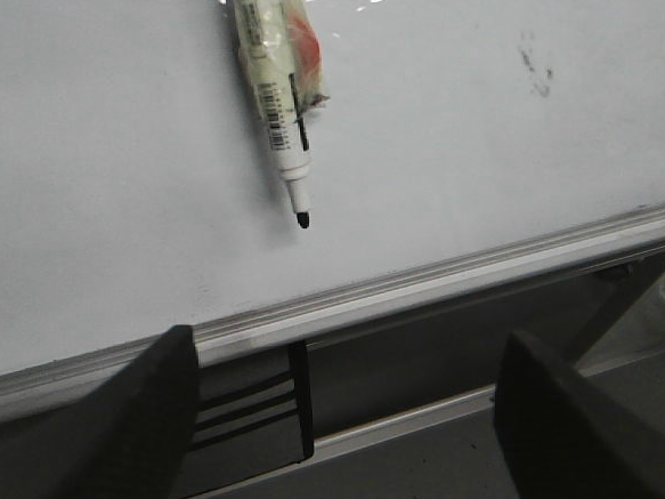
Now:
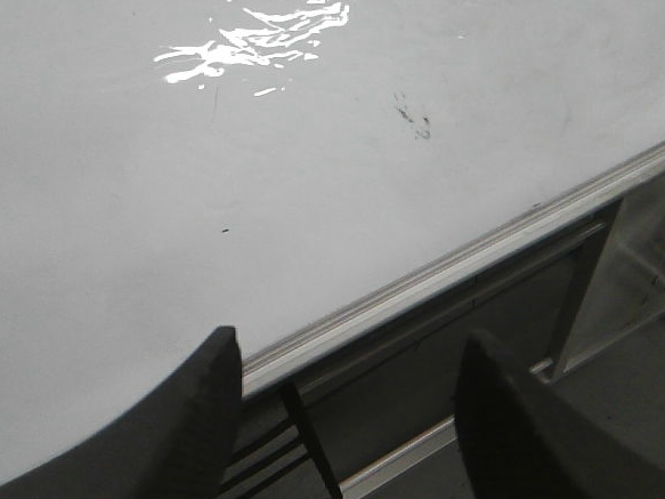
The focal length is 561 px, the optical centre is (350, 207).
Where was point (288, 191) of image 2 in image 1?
[367, 120]
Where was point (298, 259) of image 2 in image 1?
[358, 205]
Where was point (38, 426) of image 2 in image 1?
[18, 328]
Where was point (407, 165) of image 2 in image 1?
[512, 123]
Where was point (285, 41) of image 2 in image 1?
out of view
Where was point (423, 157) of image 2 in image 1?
[533, 118]
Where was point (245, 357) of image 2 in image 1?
[271, 303]
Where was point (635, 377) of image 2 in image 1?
[622, 398]
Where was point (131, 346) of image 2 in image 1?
[145, 260]
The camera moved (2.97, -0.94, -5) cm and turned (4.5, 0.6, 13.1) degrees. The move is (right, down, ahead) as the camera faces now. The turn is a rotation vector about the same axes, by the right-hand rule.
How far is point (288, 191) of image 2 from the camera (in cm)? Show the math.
In image 1: (367, 120)
Lens distortion: small
With the camera's turn undone = (367, 120) rotated by (-4.5, -0.6, -13.1) degrees = (346, 163)
Parallax in x = 346 − 288 = 58 px
Pixels from centre = 346 − 350 = -4 px
Depth = (focal length × move right − pixels from centre × move ahead) ÷ parallax = (561 × 2.97 − (-4) × (-5)) ÷ 58 = (1666.17 − 20) ÷ 58 = 1646.17 ÷ 58 = 28.4 cm
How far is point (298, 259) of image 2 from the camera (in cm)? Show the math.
In image 1: (358, 205)
Lens distortion: small
With the camera's turn undone = (358, 205) rotated by (-4.5, -0.6, -13.1) degrees = (357, 248)
Parallax in x = 357 − 298 = 59 px
Pixels from centre = 357 − 350 = 7 px
Depth = (focal length × move right − pixels from centre × move ahead) ÷ parallax = (561 × 2.97 − 7 × (-5)) ÷ 59 = (1666.17 − (-35)) ÷ 59 = 1701.17 ÷ 59 = 28.8 cm
